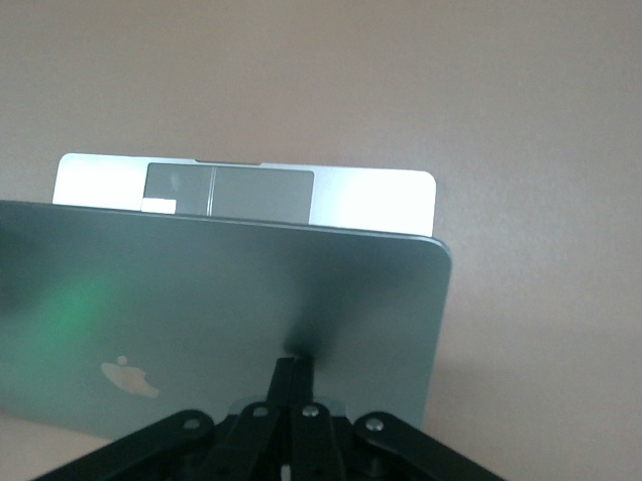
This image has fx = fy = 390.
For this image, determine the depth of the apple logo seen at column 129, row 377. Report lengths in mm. About 188 mm from the camera.
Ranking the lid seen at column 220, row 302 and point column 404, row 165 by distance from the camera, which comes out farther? Point column 404, row 165 is further away.
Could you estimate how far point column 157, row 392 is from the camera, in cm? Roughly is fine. About 19 cm from the camera.
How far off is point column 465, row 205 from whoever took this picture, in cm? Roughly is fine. Point column 465, row 205 sits about 26 cm away.
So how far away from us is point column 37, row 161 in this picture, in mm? 340 mm, roughly.
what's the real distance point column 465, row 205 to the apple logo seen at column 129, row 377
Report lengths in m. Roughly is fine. About 0.22 m, straight-line.
